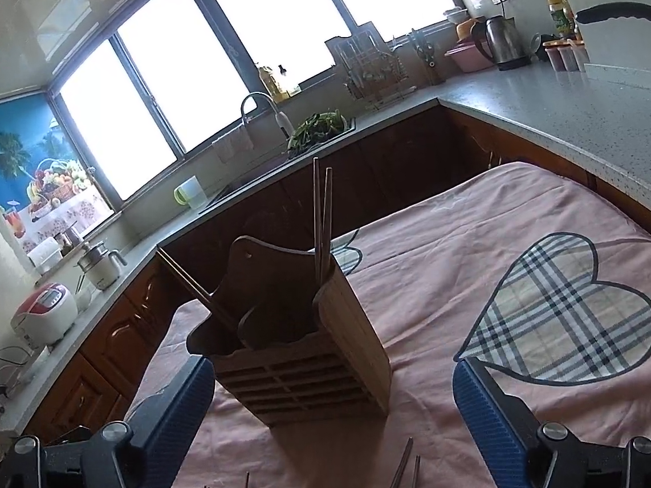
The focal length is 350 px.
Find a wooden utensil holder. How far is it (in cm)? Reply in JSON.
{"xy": [306, 355], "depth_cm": 26.7}
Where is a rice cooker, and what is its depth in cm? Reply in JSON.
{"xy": [46, 314], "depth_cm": 100.2}
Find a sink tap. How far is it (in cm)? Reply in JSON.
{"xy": [284, 123], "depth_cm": 165.4}
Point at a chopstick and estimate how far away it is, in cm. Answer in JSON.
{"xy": [398, 476], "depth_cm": 23.7}
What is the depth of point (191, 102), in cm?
191.9
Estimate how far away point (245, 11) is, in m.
1.632
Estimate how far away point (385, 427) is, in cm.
28.6
